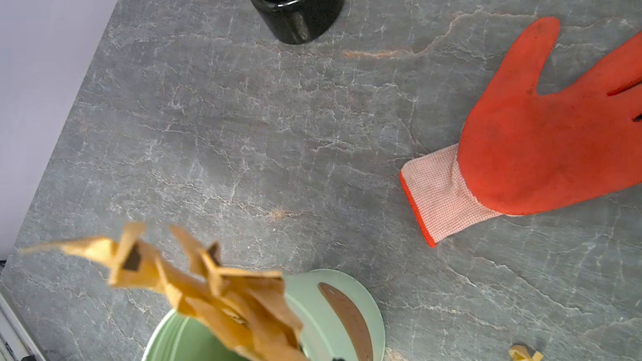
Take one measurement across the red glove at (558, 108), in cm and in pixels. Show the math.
True span ≈ 13.5 cm
Edge pixels: (533, 23), (586, 200)
Span in the image = √((586 − 533)² + (200 − 23)²) = 185 px
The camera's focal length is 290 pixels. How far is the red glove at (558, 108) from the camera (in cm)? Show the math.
Distance from the camera = focal length × true span ÷ span in the image = 290 × 13.5 ÷ 185 = 21.2 cm
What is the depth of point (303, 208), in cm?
28.8
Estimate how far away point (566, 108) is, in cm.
21.0
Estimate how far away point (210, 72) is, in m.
0.36
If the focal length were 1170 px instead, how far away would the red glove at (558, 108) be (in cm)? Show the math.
Distance from the camera = focal length × true span ÷ span in the image = 1170 × 13.5 ÷ 185 = 85.4 cm
